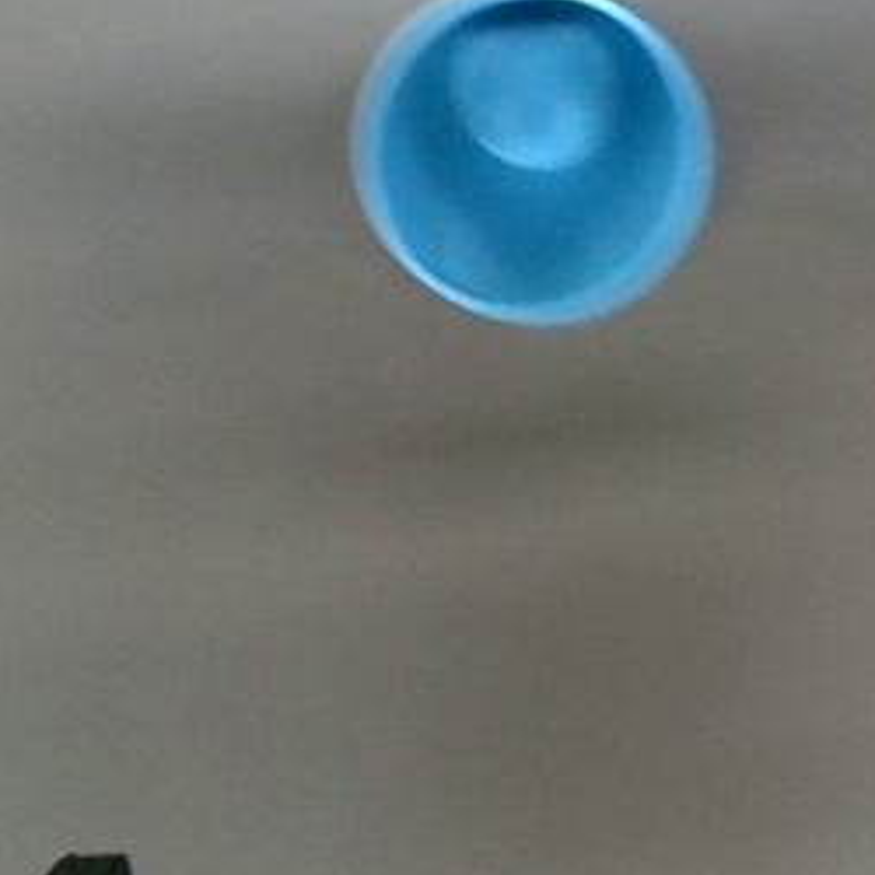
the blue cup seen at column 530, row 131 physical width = 89mm
